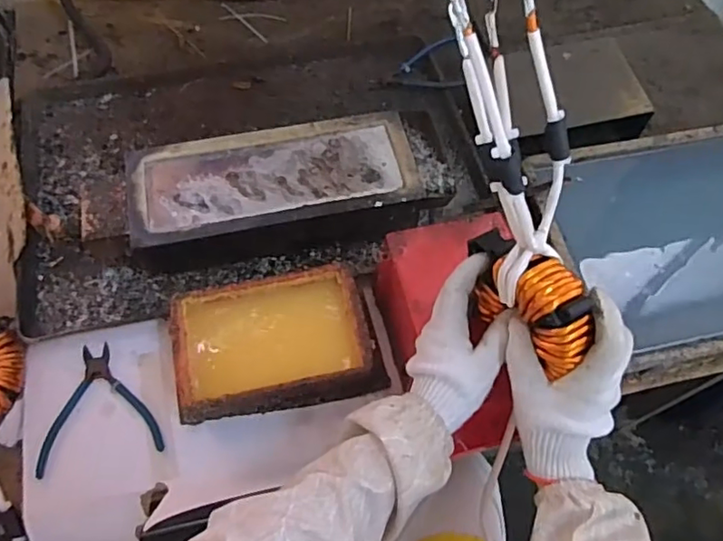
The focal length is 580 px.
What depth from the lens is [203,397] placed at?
59.2 cm

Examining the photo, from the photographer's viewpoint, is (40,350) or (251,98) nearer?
(40,350)

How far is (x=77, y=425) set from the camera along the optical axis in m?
0.63

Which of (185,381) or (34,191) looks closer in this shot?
(185,381)

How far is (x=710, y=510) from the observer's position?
134.0 centimetres

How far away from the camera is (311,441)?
0.64 meters

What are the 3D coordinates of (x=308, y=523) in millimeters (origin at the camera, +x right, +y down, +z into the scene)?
(-38, 180, 413)

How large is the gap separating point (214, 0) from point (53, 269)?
0.54 m

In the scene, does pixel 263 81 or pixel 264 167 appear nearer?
pixel 264 167

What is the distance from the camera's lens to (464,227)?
0.63 metres

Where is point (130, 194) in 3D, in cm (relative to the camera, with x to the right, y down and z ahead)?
(-26.9, -8.8, 67.5)

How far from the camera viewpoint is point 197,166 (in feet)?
2.29

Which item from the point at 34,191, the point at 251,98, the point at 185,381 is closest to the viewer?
the point at 185,381

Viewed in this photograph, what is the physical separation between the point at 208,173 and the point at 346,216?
0.17 meters

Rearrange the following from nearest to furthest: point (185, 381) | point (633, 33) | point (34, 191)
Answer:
point (185, 381), point (34, 191), point (633, 33)

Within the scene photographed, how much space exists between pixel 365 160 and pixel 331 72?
0.830ft

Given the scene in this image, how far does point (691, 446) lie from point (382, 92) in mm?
1188

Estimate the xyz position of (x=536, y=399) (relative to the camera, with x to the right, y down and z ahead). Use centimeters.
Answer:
(14.0, 10.3, 46.5)

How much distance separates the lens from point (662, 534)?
1307 millimetres

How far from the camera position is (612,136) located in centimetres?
82.1

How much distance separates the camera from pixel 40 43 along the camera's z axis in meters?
0.91

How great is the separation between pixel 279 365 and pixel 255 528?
23.9 cm

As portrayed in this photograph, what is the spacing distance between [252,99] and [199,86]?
84 millimetres
